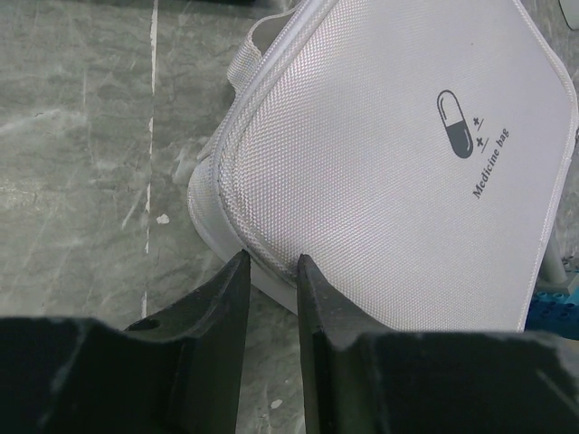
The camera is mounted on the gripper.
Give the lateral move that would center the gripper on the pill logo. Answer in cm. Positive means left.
-9.5

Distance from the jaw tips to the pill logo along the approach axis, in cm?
9.4

